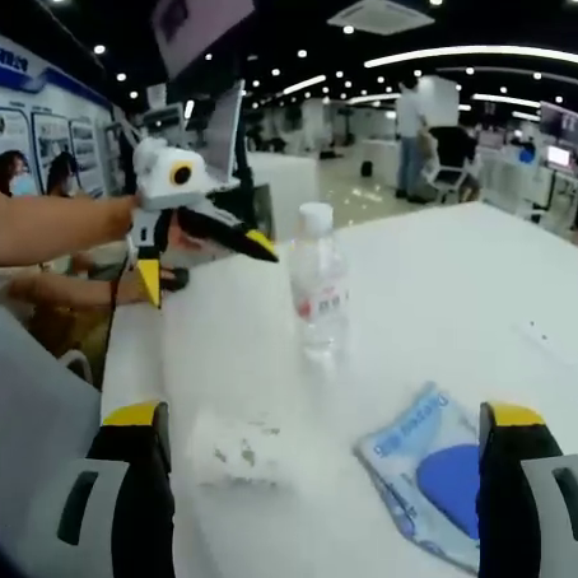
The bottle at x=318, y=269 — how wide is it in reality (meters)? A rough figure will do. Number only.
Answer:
0.05
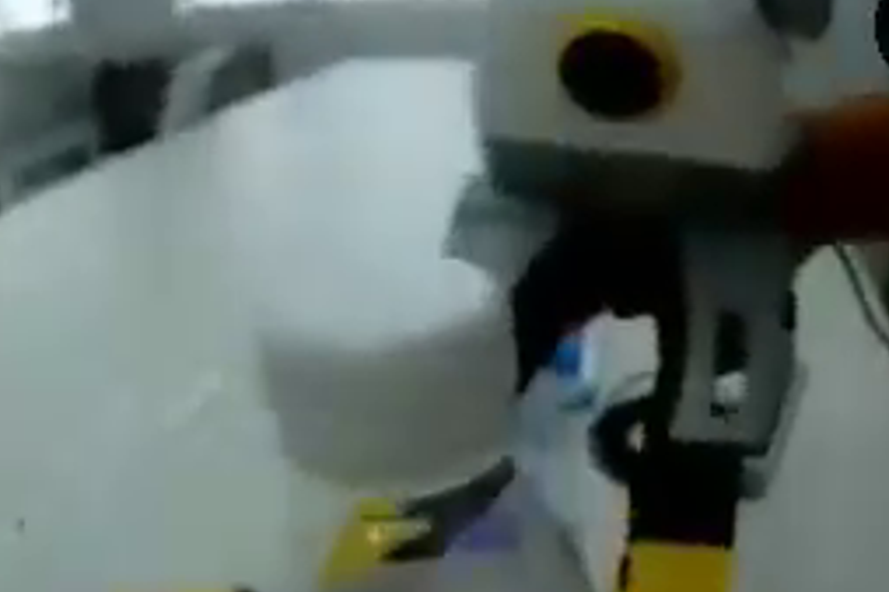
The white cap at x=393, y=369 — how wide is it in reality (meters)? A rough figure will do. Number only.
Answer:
0.03
